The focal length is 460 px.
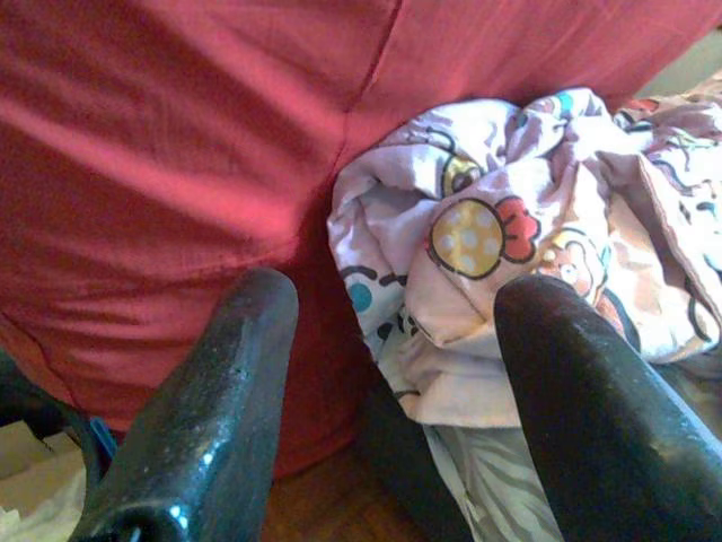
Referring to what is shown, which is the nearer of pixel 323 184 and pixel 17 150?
pixel 17 150

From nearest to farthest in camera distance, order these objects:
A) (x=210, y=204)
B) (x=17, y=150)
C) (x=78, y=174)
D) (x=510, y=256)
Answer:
(x=17, y=150) < (x=78, y=174) < (x=210, y=204) < (x=510, y=256)

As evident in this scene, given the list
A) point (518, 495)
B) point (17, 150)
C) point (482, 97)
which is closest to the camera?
point (17, 150)

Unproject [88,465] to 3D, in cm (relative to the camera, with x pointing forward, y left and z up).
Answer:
(40.9, 24.9, -17.7)

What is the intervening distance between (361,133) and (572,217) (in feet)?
0.612

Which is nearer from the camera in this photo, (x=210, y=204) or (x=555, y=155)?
(x=210, y=204)

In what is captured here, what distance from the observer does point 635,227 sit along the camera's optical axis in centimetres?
37.0

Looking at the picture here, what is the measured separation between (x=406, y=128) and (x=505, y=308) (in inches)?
14.04

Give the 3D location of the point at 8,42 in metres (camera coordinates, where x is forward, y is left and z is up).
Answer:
(0.177, 0.139, 0.090)

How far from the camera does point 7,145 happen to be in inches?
8.23

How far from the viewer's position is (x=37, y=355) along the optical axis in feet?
1.219

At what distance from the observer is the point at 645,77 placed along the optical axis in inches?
25.63

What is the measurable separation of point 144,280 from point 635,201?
16.17 inches

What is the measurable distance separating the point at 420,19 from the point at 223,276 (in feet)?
0.810

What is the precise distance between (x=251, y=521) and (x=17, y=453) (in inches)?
23.21

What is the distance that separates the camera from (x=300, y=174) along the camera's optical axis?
1.222 ft

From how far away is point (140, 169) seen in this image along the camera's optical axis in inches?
10.06

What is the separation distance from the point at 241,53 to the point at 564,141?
13.40 inches

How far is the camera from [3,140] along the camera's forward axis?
20.6cm

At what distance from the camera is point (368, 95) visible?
33.8 cm

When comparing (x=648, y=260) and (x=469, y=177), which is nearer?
(x=648, y=260)

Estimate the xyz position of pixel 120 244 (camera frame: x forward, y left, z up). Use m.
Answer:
(0.298, 0.160, 0.018)

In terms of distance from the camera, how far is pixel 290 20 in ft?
0.777
